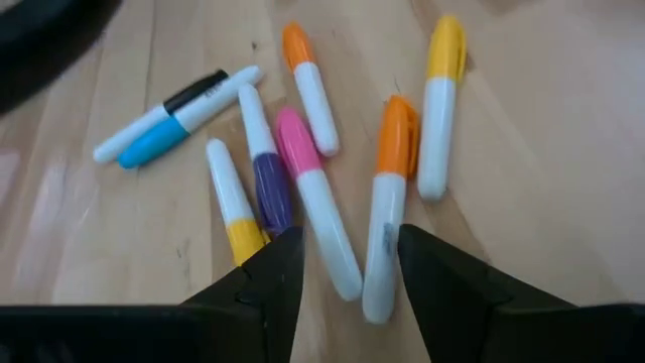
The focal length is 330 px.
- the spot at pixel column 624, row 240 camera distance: 0.099 m
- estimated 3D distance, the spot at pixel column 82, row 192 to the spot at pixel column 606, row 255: 0.239 m
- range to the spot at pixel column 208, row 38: 0.212 m
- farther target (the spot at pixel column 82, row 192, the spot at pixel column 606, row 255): the spot at pixel column 82, row 192
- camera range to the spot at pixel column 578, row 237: 0.103 m
